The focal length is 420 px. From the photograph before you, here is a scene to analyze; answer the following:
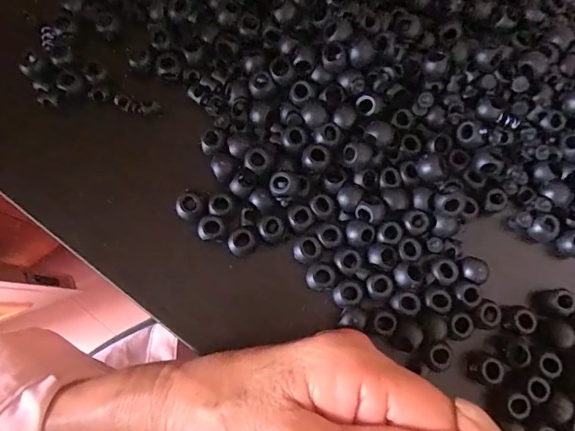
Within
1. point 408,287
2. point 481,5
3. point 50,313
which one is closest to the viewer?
point 408,287

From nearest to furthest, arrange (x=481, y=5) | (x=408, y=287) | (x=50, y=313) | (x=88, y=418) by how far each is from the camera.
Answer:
(x=88, y=418)
(x=408, y=287)
(x=481, y=5)
(x=50, y=313)

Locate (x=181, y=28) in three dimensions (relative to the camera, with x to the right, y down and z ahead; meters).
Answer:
(-0.062, -0.109, 0.244)

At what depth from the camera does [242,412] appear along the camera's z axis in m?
0.149

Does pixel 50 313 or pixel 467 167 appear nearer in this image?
pixel 467 167

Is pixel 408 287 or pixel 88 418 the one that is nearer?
pixel 88 418

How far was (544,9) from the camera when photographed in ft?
0.834

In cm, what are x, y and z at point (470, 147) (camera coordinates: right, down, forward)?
(10.0, -3.7, 23.3)

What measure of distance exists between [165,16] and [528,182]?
22.9cm

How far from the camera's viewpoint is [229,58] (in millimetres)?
242

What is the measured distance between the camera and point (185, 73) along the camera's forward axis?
24.4 cm

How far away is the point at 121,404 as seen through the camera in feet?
0.563

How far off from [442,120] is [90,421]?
0.230m

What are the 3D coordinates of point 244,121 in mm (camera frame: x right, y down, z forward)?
(-24, -53, 238)

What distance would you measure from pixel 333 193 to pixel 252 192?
0.044m

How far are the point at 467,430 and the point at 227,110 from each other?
0.187 meters

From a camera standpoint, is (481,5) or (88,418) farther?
(481,5)

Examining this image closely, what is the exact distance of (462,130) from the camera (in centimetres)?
23.4

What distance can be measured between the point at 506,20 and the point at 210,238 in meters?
0.211

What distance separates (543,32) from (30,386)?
12.77 inches

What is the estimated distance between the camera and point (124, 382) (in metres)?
0.178

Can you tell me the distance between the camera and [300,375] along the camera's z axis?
0.151 m

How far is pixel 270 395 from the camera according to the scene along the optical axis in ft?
0.491
